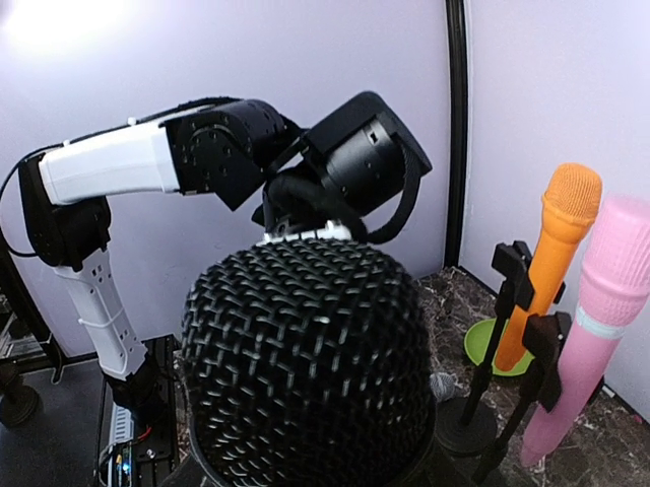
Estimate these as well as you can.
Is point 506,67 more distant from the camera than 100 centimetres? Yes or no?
No.
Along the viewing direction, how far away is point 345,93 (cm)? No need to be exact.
Around 63 centimetres.
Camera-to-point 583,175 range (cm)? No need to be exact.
Around 20 centimetres.
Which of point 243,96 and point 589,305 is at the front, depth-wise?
Point 589,305.
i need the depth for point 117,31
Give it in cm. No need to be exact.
Around 44 centimetres.
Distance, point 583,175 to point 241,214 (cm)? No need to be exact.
Around 58 centimetres.
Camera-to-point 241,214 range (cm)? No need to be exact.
Around 67 centimetres.
